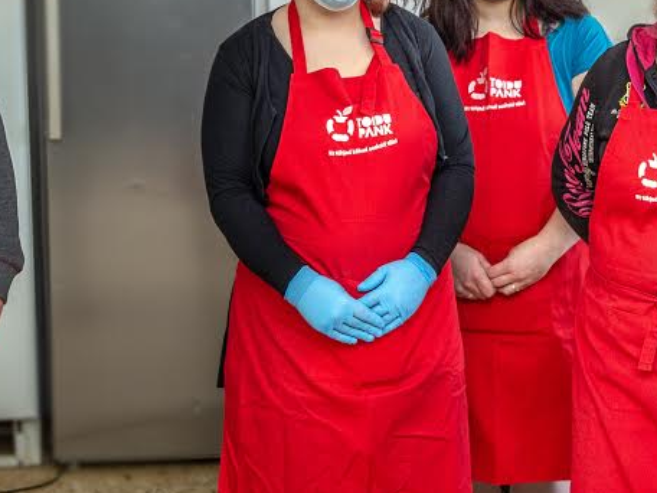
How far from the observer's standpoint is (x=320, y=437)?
260 centimetres

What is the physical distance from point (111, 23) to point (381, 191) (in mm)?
1821

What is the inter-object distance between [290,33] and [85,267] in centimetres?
186

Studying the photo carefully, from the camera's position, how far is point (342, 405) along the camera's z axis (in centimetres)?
259

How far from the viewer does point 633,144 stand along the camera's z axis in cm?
244

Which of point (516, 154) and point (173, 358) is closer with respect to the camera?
point (516, 154)

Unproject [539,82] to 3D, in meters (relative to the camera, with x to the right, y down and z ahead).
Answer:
(0.38, -0.30, 2.82)

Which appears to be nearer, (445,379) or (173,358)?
(445,379)

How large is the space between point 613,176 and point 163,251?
2.07 meters

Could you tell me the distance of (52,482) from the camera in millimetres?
4324

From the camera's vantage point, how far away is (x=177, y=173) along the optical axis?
429 cm

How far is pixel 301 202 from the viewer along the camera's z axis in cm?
258

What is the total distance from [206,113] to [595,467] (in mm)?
866

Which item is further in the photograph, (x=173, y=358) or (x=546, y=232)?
(x=173, y=358)

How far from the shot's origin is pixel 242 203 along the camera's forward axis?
256 cm

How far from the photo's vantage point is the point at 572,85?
2845 millimetres

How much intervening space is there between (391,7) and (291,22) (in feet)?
0.60

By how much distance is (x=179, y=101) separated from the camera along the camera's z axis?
4246mm

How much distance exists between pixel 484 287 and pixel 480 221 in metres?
0.13

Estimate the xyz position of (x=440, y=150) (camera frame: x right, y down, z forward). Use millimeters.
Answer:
(189, -162, 2641)

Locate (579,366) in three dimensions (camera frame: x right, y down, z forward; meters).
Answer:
(0.41, 0.20, 2.56)
